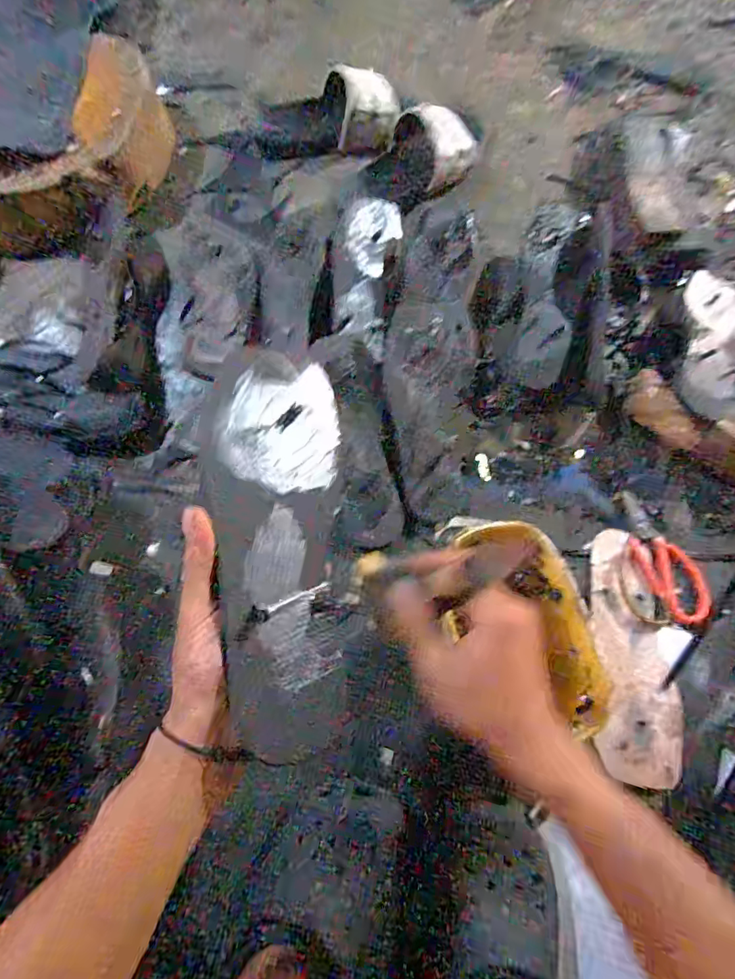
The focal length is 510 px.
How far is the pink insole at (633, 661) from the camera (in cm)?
53.1
